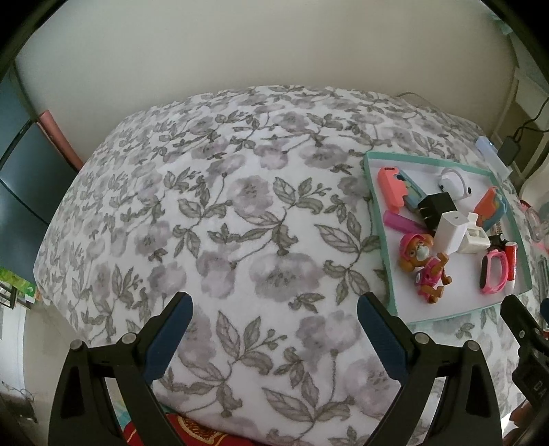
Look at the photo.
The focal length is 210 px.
- From where this photo was taken, how far away is the surface at (x=184, y=170), in millimetres?
- around 347 mm
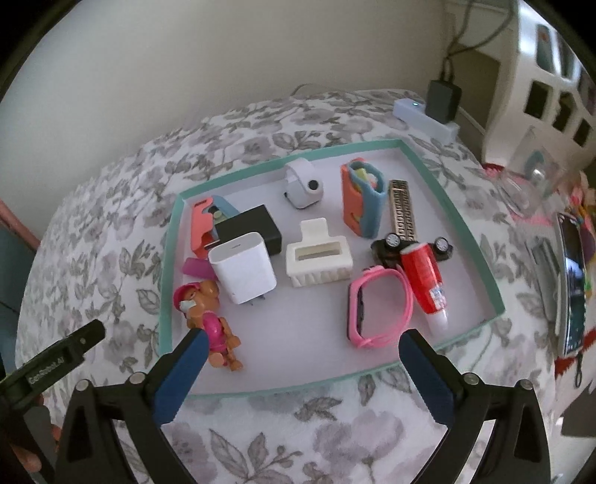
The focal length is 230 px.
- From where this photo was taken, how far away is the surface at (x=271, y=73), in millimetres?
- around 379 mm
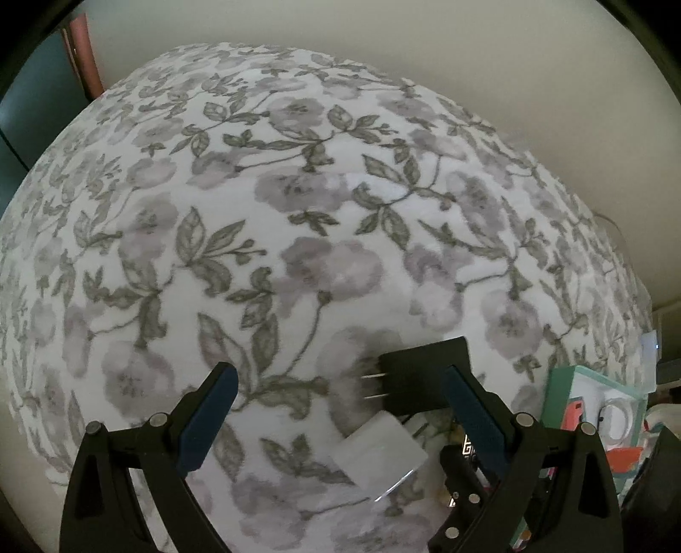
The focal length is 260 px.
- From where this photo was taken, how far away is the surface at (x=206, y=400), in millimetres?
- around 80 mm
